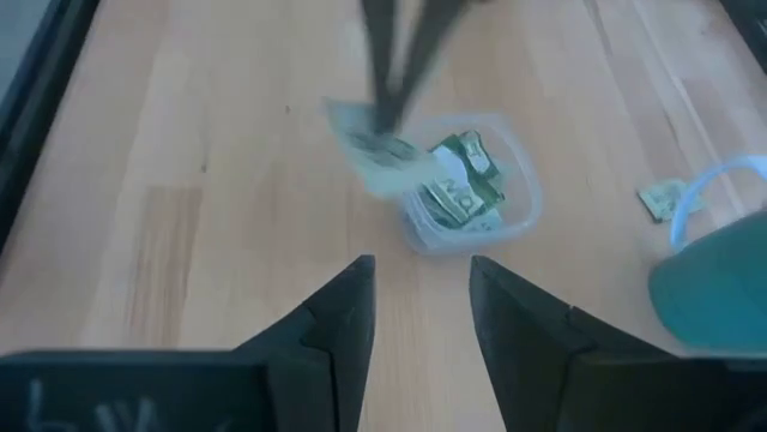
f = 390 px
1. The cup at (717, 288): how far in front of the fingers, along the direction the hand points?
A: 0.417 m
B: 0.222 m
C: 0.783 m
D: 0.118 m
D
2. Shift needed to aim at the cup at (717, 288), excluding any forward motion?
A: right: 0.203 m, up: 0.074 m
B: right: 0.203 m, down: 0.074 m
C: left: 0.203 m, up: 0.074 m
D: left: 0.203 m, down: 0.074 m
B
